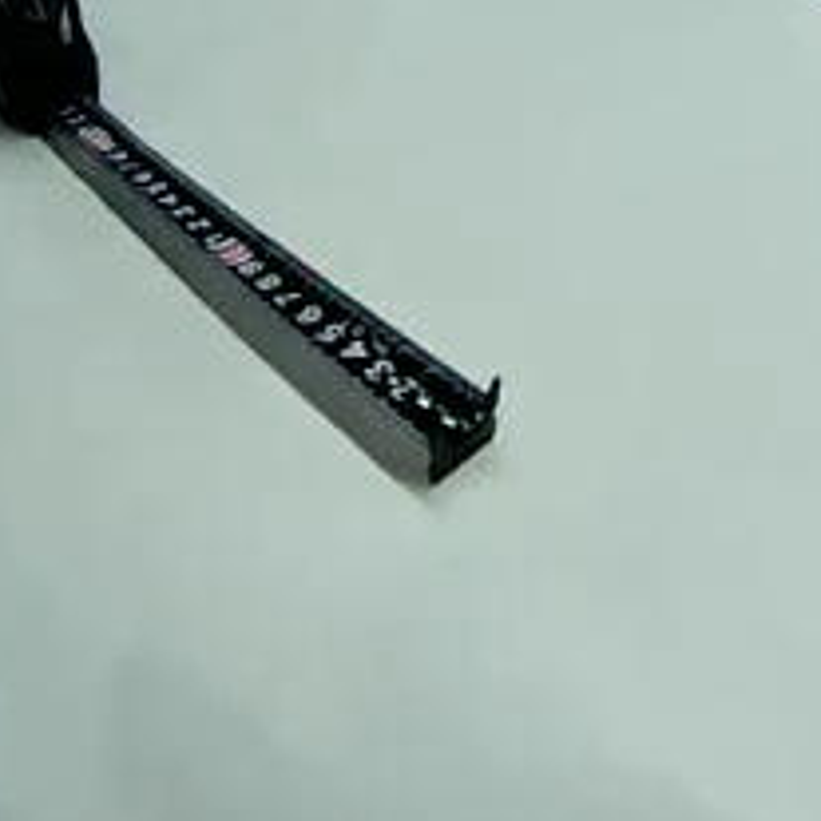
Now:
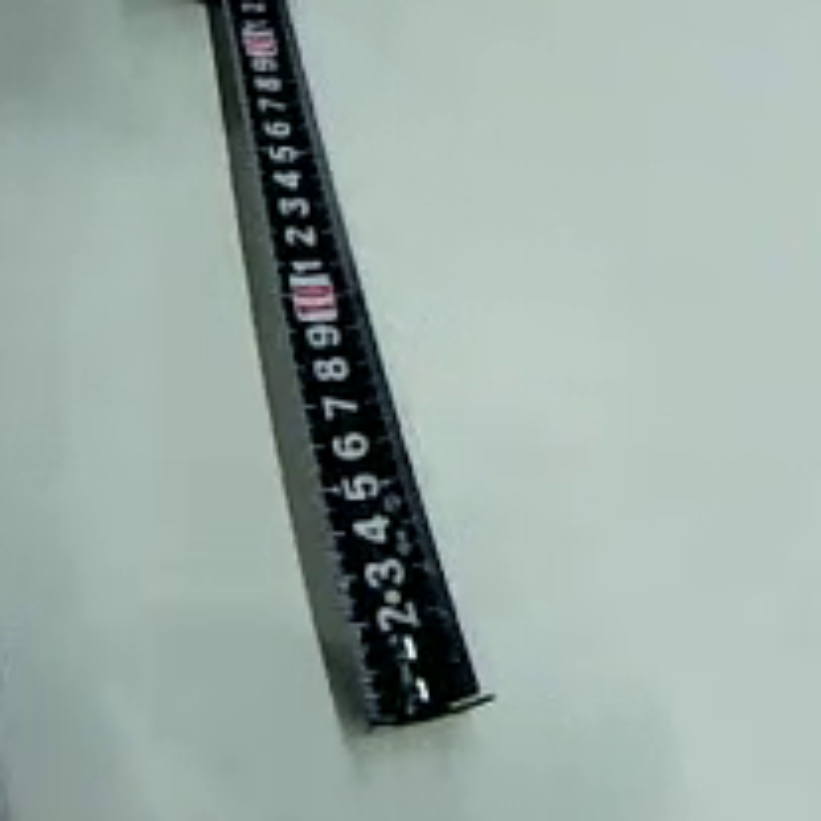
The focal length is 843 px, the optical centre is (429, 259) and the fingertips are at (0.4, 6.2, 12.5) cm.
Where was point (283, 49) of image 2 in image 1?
[117, 134]
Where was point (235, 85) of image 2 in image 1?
[96, 164]
